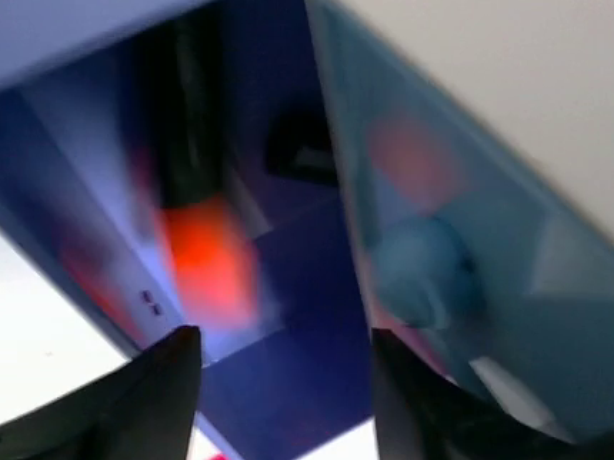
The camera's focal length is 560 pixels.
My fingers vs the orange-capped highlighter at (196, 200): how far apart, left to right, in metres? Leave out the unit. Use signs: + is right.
-0.033

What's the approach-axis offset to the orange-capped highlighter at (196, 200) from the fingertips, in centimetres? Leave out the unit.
6.4

